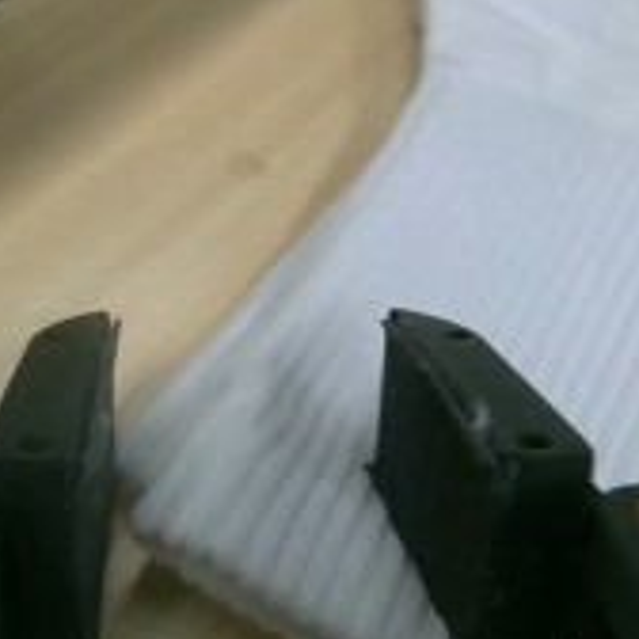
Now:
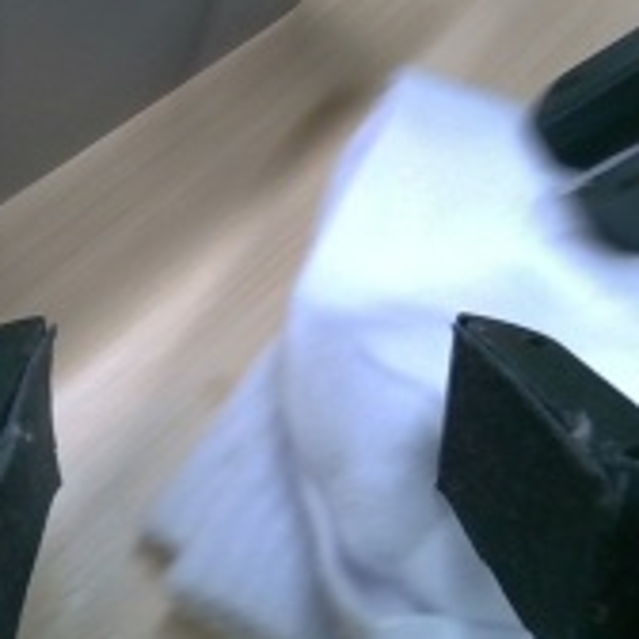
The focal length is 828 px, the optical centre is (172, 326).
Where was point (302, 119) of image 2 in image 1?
out of view
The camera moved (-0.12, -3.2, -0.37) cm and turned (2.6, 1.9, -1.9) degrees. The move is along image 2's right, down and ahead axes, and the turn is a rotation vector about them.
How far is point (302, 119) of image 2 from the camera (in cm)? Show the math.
In image 1: out of view, so can't triangulate
Estimated depth ≈ 18.9 cm
